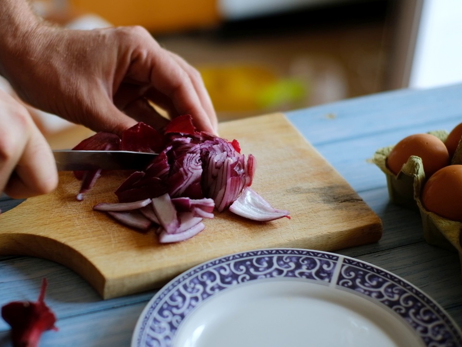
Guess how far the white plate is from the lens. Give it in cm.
About 56.7 cm
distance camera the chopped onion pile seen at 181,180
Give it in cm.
About 64.4 cm
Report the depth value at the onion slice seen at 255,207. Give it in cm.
About 64.3 cm
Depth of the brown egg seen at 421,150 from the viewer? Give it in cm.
About 63.8 cm
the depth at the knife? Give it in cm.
About 67.9 cm
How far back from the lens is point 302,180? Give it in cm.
About 68.8 cm
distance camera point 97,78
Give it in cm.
About 73.9 cm
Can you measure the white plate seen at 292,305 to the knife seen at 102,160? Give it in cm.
About 20.8 cm
